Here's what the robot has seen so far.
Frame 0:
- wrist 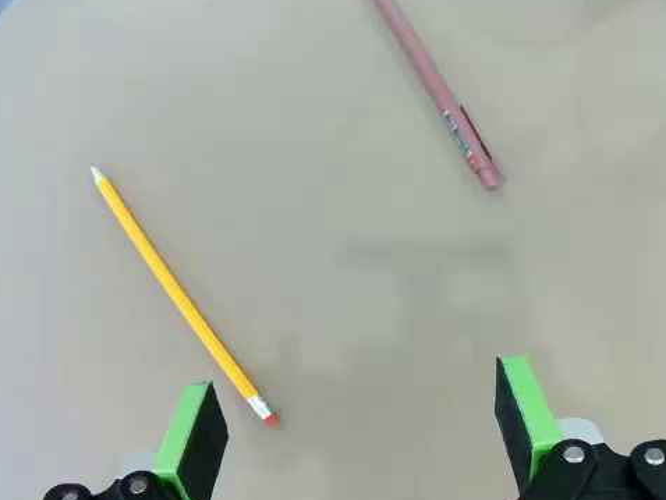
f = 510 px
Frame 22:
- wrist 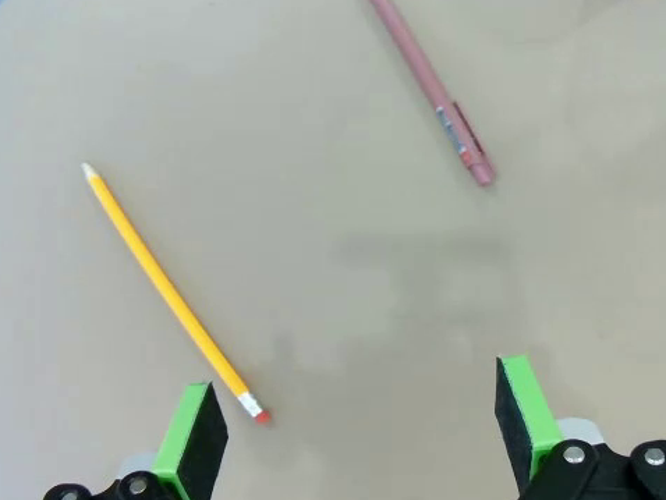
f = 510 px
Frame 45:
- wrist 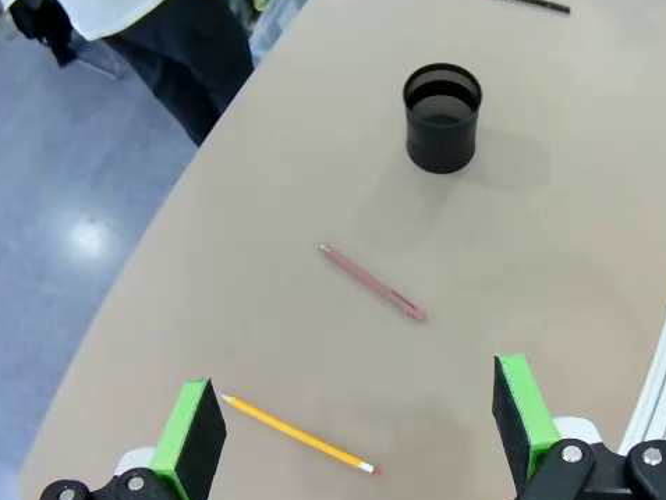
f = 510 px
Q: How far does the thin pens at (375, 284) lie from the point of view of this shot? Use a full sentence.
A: The camera sees the thin pens at (375, 284) at a depth of 539 mm.
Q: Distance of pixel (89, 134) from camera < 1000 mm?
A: no
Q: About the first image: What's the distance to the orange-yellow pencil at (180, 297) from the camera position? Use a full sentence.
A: The orange-yellow pencil at (180, 297) lies at roughly 265 mm from the camera.
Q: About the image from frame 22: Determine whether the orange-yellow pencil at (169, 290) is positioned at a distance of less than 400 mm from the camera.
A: yes
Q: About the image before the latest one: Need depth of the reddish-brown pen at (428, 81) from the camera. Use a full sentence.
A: From the lens, the reddish-brown pen at (428, 81) is about 250 mm away.
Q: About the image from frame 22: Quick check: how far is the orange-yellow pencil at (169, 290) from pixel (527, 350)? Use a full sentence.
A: A straight line from the orange-yellow pencil at (169, 290) to pixel (527, 350) would be 189 mm long.
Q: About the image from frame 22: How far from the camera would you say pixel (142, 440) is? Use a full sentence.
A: From where the picture was taken, pixel (142, 440) is about 269 mm away.
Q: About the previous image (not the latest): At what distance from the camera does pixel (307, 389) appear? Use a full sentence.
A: Pixel (307, 389) sits 254 mm from the camera.
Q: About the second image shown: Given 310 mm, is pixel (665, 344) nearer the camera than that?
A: yes
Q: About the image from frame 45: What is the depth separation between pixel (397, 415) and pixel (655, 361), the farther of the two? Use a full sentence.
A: The depth offset of pixel (655, 361) relative to pixel (397, 415) is 82 mm.
